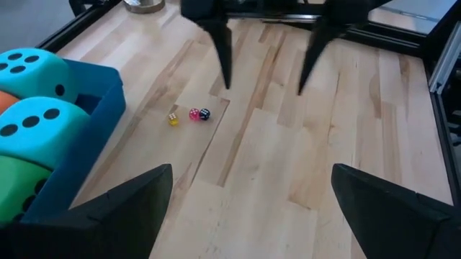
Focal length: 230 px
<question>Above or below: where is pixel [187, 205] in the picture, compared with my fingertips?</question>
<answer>Below</answer>
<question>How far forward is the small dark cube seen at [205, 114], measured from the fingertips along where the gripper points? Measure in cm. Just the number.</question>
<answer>27.1</answer>
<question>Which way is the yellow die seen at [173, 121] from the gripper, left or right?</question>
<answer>left</answer>
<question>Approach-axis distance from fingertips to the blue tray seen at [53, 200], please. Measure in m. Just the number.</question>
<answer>0.121</answer>
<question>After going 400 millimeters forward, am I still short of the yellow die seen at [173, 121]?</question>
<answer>No</answer>
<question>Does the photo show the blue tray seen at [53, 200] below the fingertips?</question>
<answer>Yes</answer>
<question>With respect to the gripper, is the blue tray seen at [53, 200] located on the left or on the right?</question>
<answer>left</answer>
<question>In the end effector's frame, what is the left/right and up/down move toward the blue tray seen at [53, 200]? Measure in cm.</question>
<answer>21.2 to the left, then 10.6 down</answer>
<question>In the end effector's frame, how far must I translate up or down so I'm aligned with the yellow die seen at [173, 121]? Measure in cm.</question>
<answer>5.7 down</answer>
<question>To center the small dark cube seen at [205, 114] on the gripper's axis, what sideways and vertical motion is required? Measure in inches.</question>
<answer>2.2 to the left, then 1.9 down</answer>
